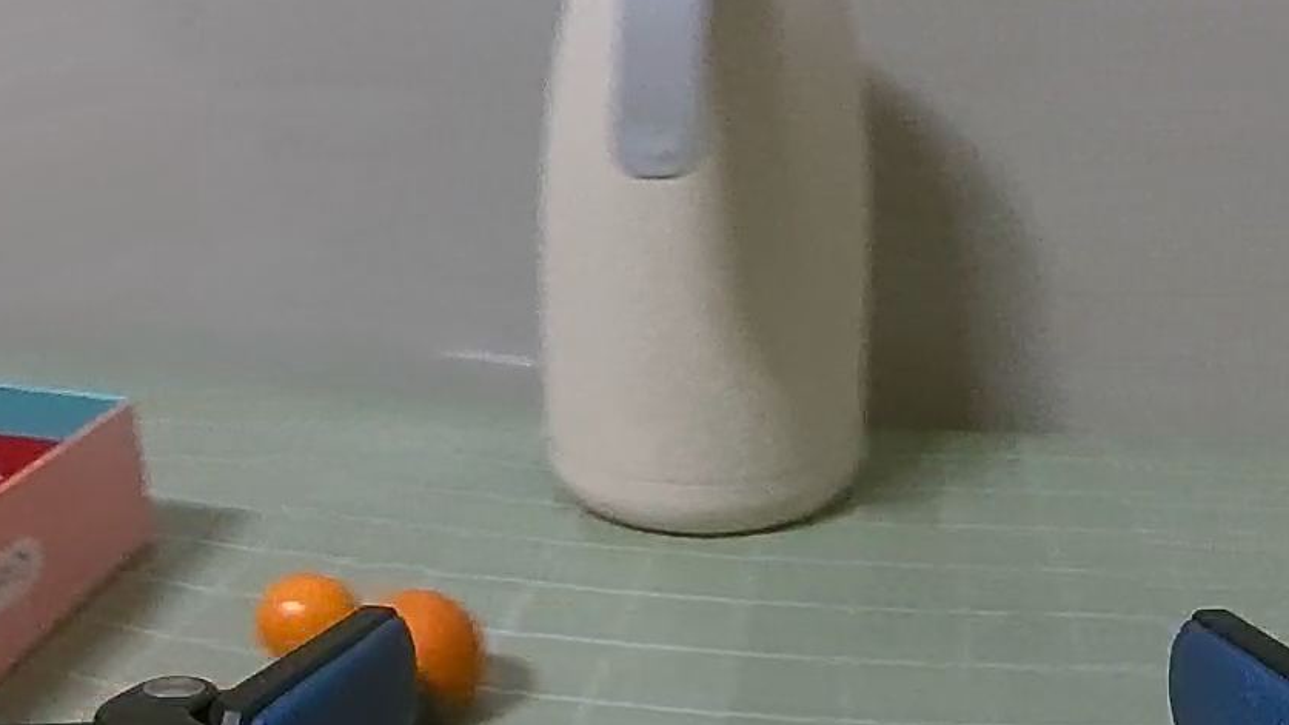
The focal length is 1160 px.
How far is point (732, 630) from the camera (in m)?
0.370
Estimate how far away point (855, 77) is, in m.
0.432
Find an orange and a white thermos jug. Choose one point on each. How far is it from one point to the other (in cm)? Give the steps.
Orange: at (288, 601), depth ≈ 31.8 cm
White thermos jug: at (639, 213), depth ≈ 39.9 cm
Offset across the image ≈ 15.7 cm
Depth offset = 39.9 − 31.8 = 8.1 cm
Straight-line distance = √(offset across the image² + depth offset²) = √(15.7² + 8.1²) = 17.7 cm
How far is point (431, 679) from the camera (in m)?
0.300
